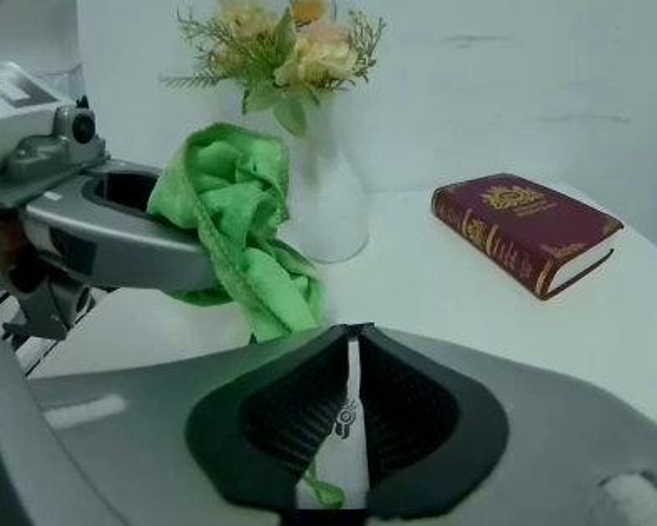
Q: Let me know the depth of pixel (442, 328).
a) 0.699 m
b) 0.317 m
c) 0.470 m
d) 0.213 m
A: d
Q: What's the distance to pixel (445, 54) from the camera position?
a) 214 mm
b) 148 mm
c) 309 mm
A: c
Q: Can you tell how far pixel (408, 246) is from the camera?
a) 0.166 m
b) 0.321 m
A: b
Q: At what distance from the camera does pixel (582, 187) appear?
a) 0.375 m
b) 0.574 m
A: a
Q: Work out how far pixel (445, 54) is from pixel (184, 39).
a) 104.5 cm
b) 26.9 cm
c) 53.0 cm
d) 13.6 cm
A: c
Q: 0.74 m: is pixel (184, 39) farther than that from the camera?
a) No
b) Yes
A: a
